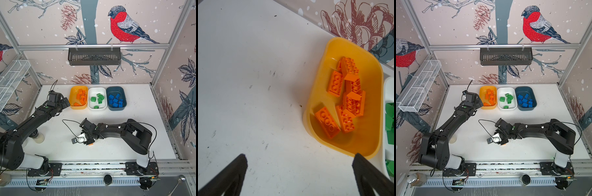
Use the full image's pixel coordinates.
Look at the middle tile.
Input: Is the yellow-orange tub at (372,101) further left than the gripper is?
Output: No
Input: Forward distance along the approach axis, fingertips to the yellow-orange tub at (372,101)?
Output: Roughly 6.7 inches.
